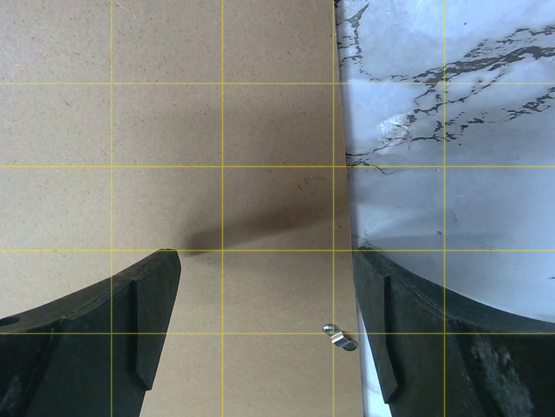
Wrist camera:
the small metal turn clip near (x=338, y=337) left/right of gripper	right
